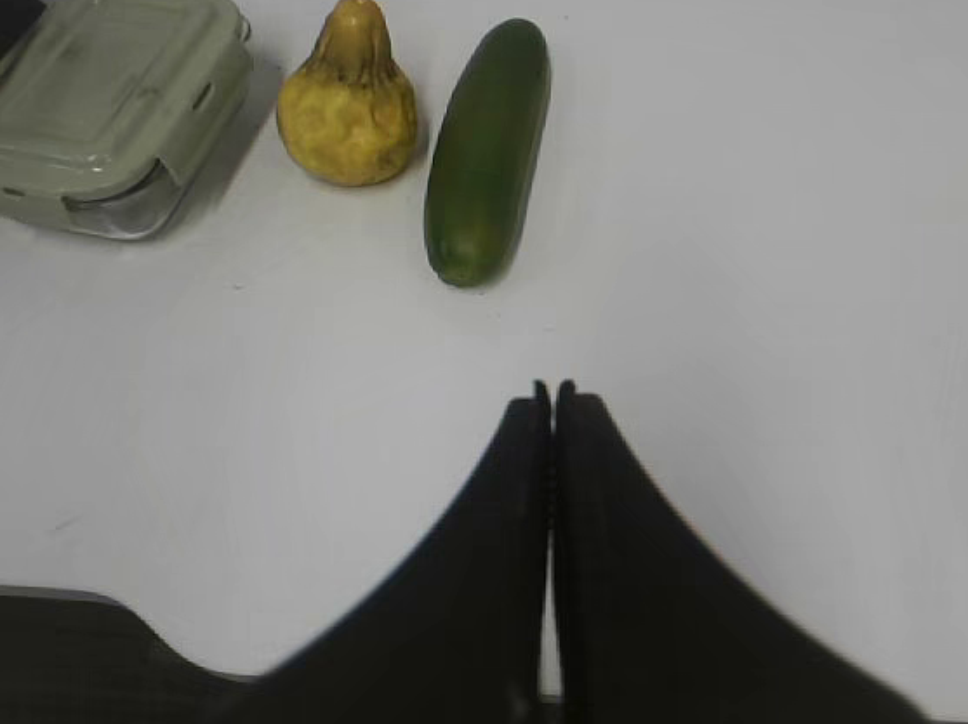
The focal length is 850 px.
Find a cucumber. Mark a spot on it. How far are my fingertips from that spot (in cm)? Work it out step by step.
Where the fingertips would meet: at (551, 454), depth ~ 12.1 cm
Cucumber: at (487, 151), depth ~ 40.7 cm
Forward = object depth - fingertip depth = 40.7 - 12.1 = 28.6 cm
Right of the fingertips ~ -3.4 cm
Down from the fingertips ~ -8.5 cm
Straight-line distance = sqrt(forward**2 + right**2 + down**2) = sqrt(28.6**2 + (-3.4)**2 + (-8.5)**2) = 30.0 cm
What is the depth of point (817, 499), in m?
0.35
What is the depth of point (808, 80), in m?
0.49
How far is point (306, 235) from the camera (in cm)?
42.1
